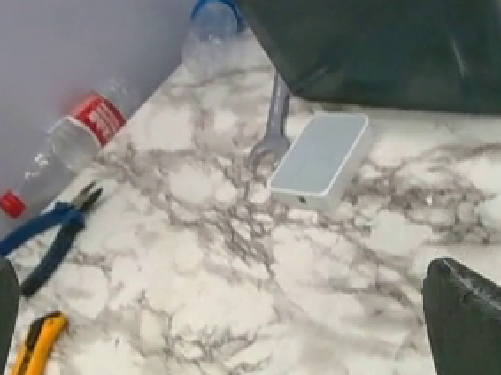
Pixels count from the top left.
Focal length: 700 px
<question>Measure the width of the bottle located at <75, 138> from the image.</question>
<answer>61 mm, roughly.</answer>
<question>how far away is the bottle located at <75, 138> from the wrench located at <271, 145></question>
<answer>approx 278 mm</answer>
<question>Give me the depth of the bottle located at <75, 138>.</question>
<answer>Approximately 865 mm.</answer>
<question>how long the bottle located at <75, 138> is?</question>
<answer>I'd say 225 mm.</answer>
